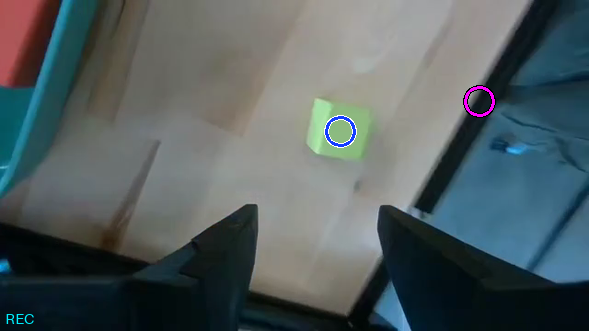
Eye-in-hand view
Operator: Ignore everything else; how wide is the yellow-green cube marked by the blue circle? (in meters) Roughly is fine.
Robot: 0.04
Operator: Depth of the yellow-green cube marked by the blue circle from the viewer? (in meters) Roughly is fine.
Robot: 0.17
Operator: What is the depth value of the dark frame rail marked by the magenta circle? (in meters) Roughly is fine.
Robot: 0.22
